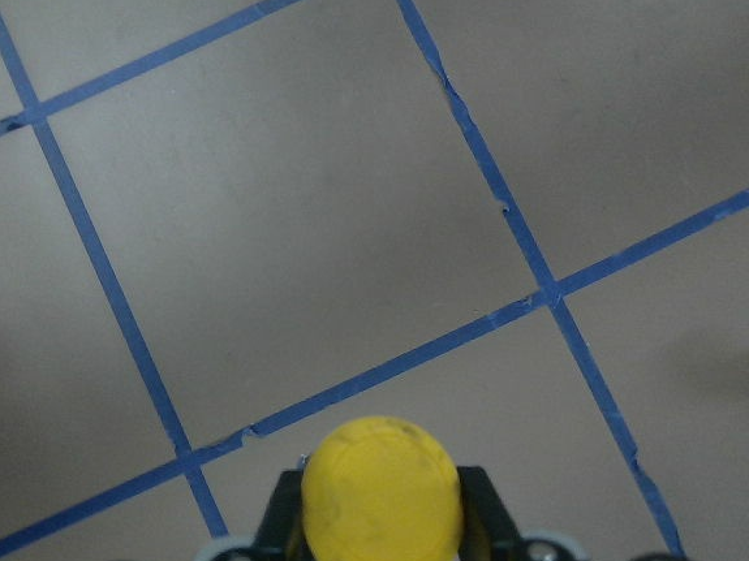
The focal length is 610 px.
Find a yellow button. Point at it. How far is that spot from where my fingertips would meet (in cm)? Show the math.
Where the fingertips would meet: at (379, 507), depth ≈ 16.0 cm
Yellow button: at (382, 508), depth ≈ 13.7 cm
Forward = object depth − fingertip depth = 13.7 − 16.0 = -2.3 cm
Right of the fingertips ≈ -0.1 cm
Down from the fingertips ≈ -0.8 cm
Distance = √(forward² + right² + down²) = √((-2.3)² + (-0.1)² + (-0.8)²) = 2.4 cm
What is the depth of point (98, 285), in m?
0.38
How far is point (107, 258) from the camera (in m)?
0.38
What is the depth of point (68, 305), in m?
0.38
